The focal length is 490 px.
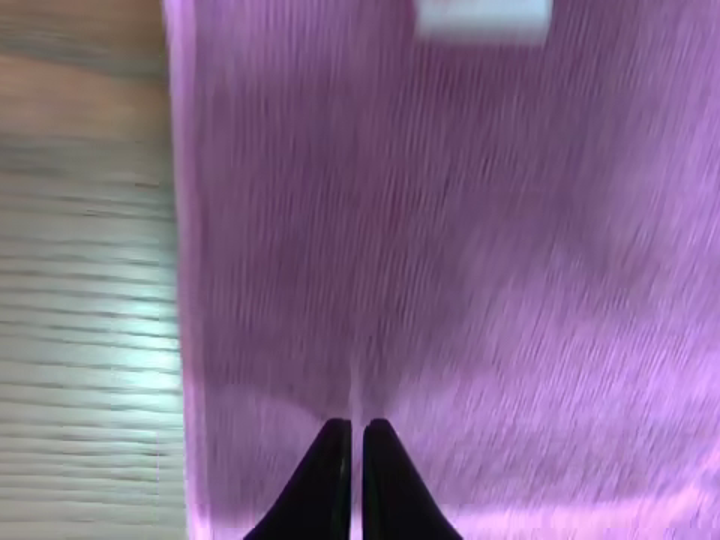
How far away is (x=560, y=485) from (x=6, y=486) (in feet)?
0.398

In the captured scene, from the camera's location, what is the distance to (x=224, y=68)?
8.2cm

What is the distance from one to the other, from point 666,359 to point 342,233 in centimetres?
7.4

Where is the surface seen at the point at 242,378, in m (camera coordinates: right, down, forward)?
(-0.023, 0.021, 0.095)

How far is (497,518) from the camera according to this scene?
4.37 inches

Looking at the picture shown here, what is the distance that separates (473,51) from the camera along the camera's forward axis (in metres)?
0.084

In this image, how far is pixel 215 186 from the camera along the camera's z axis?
0.087m

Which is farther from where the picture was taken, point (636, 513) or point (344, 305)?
point (636, 513)

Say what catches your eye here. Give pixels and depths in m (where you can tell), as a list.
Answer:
- cloth (501,270): 0.095 m
- white tag (482,18)

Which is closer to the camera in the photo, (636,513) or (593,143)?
(593,143)

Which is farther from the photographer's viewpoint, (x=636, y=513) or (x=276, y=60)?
(x=636, y=513)

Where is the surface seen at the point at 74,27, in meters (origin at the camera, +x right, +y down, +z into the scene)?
(-0.047, -0.040, 0.080)

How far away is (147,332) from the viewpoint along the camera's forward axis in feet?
0.314

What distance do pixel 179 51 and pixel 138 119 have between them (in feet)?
0.045

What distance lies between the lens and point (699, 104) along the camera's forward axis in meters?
0.092

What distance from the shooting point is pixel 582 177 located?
92 millimetres

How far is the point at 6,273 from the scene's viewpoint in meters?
0.090

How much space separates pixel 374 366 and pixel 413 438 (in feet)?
0.064
